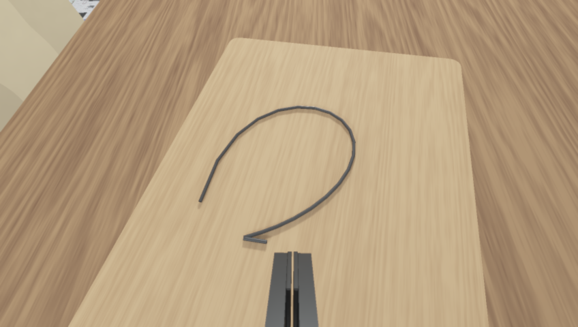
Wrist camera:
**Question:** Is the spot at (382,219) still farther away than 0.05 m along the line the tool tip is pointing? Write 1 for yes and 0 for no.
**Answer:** 1

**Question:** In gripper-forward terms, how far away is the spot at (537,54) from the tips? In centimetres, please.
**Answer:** 25.3 cm.

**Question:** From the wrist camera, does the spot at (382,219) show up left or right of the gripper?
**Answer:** Right.

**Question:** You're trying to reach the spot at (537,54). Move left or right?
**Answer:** Right.

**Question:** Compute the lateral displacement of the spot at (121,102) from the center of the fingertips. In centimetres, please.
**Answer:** Left 21.3 cm.

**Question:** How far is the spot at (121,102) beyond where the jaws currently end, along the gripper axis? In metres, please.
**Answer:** 0.231 m.

